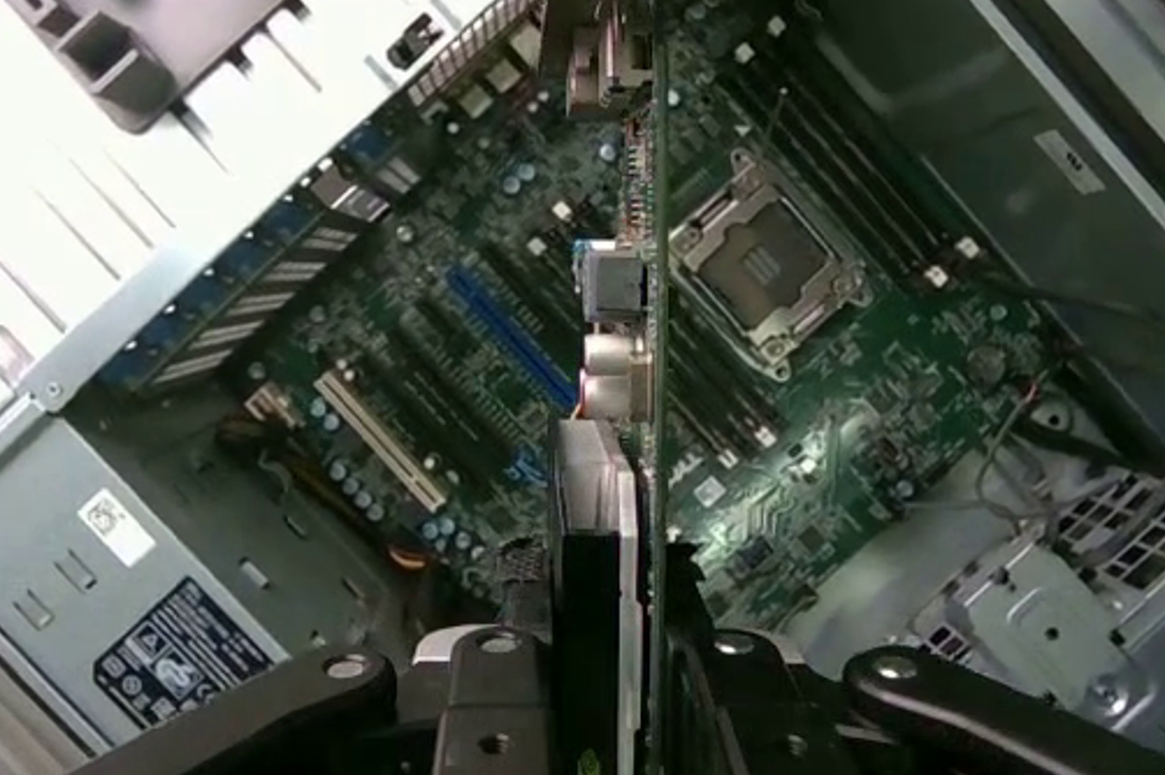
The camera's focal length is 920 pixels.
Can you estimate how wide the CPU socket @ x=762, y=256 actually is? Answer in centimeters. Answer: About 8.3 centimeters.
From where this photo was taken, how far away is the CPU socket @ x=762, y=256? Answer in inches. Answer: About 17.9 inches.
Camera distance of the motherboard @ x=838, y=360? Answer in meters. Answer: About 0.459 meters.
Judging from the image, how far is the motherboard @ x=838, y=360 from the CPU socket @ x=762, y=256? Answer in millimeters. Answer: About 66 millimeters.
